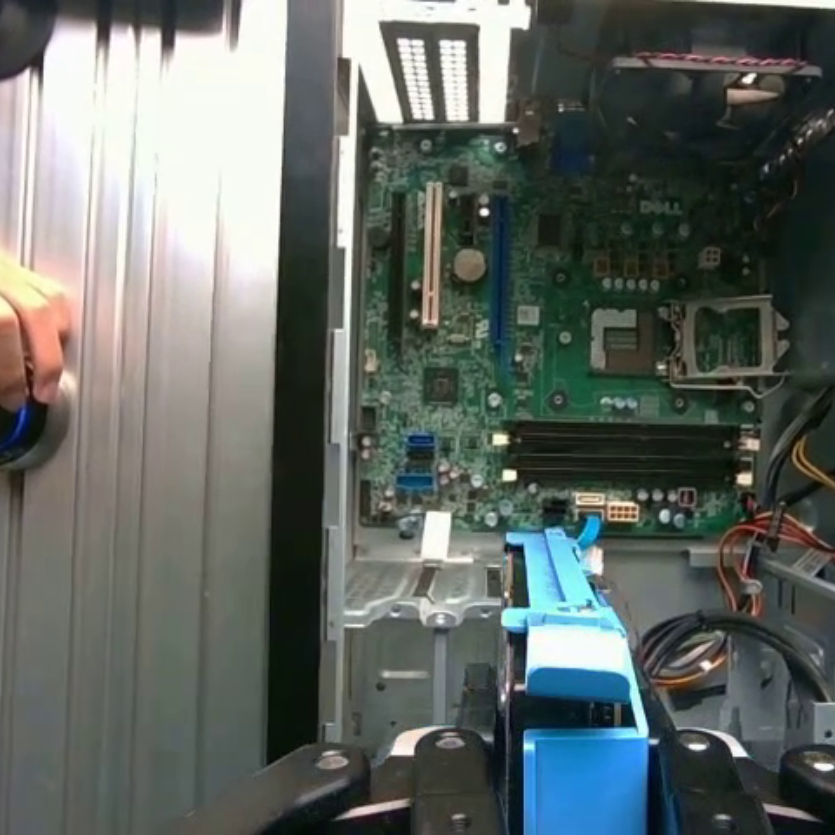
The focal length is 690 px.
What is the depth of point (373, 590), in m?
0.331
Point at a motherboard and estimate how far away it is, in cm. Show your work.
Position in the image: (573, 329)
Edges: (568, 523), (574, 160)
Apparent span = sqrt((574 - 568)^2 + (523 - 160)^2) = 363 px
Actual span: about 22.3 cm
Depth = focal length * actual span / apparent span = 690 * 22.3 / 363 = 42.4 cm
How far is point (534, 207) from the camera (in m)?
0.424
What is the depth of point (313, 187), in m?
0.261
